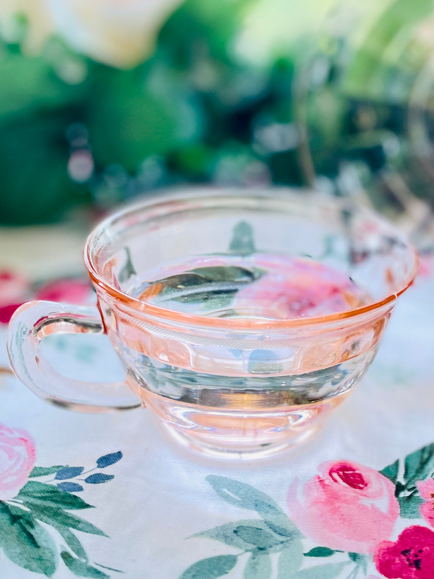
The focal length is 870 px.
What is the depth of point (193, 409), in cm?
23.8
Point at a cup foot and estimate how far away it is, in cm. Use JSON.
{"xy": [241, 446], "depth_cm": 25.2}
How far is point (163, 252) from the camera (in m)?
0.294
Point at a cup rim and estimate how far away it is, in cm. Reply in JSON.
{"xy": [225, 321], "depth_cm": 21.8}
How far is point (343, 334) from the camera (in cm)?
23.0
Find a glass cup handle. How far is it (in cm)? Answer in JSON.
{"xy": [44, 374], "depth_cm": 25.2}
